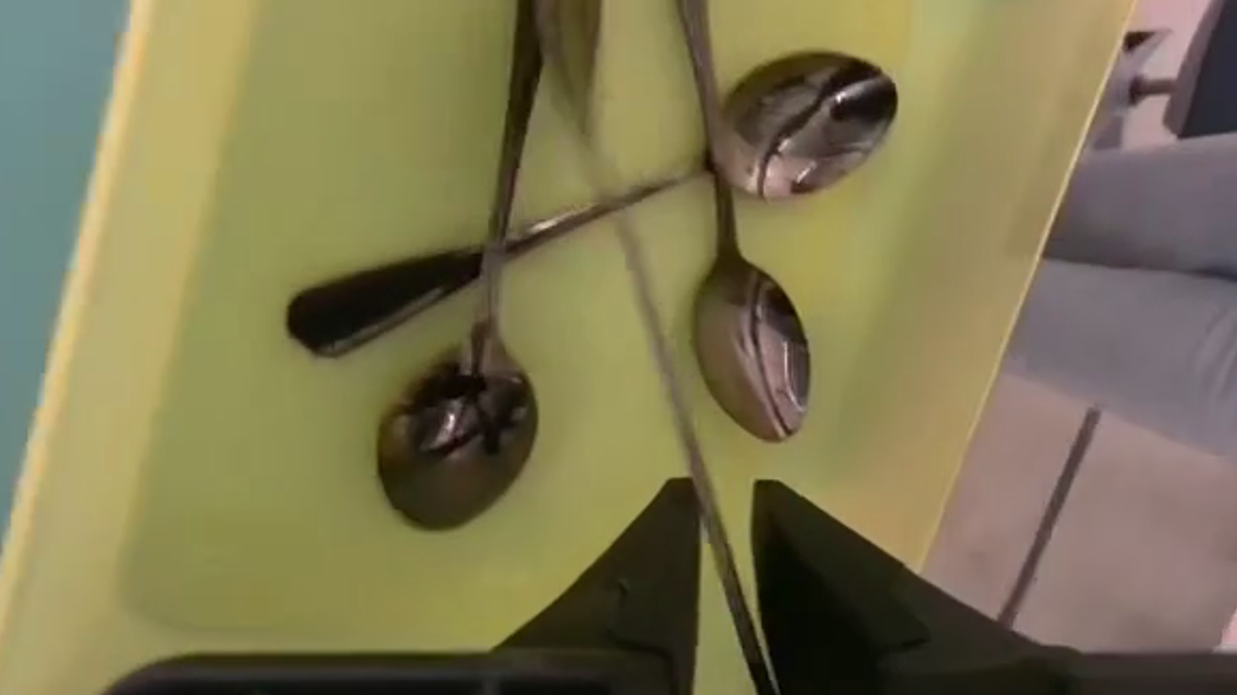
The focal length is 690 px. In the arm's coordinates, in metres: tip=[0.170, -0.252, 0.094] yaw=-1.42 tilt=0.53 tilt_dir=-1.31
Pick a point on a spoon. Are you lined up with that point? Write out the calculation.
Spoon: pixel (457, 431)
Spot straight below the gripper: (529, 372)
Gap right in the image ~ -0.021 m
Gap up in the image ~ -0.013 m
Image right, in the arm's axes = (cos(yaw), sin(yaw)) = (cos(-1.42), sin(-1.42)) = (0.150, -0.989)
Image up, in the arm's axes = (-sin(yaw), cos(yaw)) = (0.989, 0.150)
Move = gap right * image right + gap up * image up = -0.021 * (0.150, -0.989) + (-0.013) * (0.989, 0.150) = (-0.016, 0.019) m
Goal = tip + move = (0.170, -0.252) + (-0.016, 0.019) = (0.154, -0.233) m
Distance to move = sqrt((-0.016)**2 + 0.019**2) = 0.025 m
Lined up (within 0.02 m)? 0.025 >= 0.02, so no
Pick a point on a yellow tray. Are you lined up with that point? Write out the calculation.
Yellow tray: pixel (301, 139)
Spot straight below the gripper: (529, 372)
Gap right in the image ~ -0.048 m
Gap up in the image ~ 0.060 m
Image right, in the arm's axes = (cos(yaw), sin(yaw)) = (cos(-1.42), sin(-1.42)) = (0.150, -0.989)
Image up, in the arm's axes = (-sin(yaw), cos(yaw)) = (0.989, 0.150)
Move = gap right * image right + gap up * image up = -0.048 * (0.150, -0.989) + 0.060 * (0.989, 0.150) = (0.052, 0.056) m
Goal = tip + move = (0.170, -0.252) + (0.052, 0.056) = (0.222, -0.196) m
Distance to move = sqrt(0.052**2 + 0.056**2) = 0.076 m
Lined up (within 0.02 m)? 0.076 >= 0.02, so no
